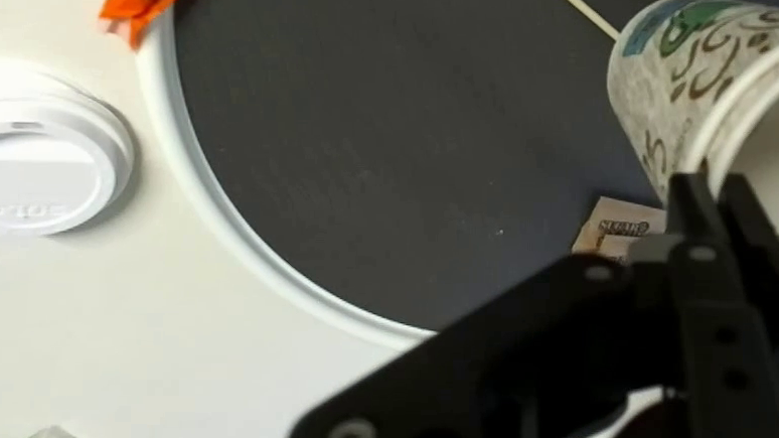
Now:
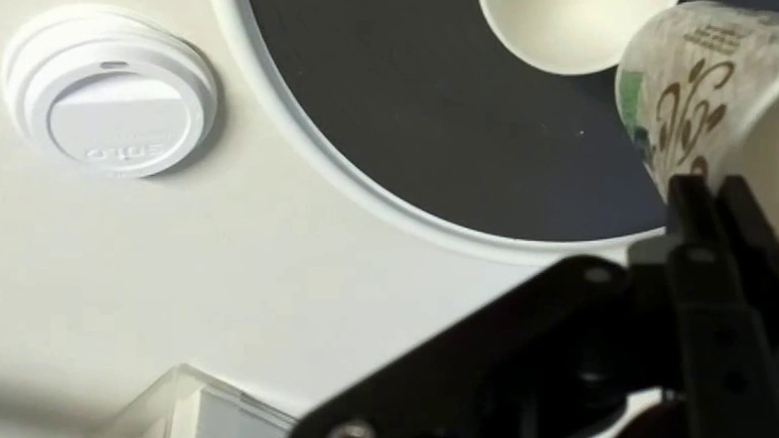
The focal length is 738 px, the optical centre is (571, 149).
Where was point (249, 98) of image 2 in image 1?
[164, 167]
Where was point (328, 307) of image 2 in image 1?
[219, 379]
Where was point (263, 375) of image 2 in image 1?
out of view
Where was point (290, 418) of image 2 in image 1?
out of view
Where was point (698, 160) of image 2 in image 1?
moved
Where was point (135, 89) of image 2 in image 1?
[45, 149]
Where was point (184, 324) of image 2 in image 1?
[61, 386]
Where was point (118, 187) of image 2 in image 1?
[12, 241]
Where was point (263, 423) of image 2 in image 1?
out of view
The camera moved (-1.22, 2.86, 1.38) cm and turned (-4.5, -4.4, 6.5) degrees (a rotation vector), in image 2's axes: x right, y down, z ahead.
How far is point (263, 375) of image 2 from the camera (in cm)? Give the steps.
In image 1: out of view, so can't triangulate
Estimated depth ≈ 52.3 cm
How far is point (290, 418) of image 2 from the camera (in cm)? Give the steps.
In image 1: out of view, so can't triangulate
Estimated depth ≈ 55.3 cm
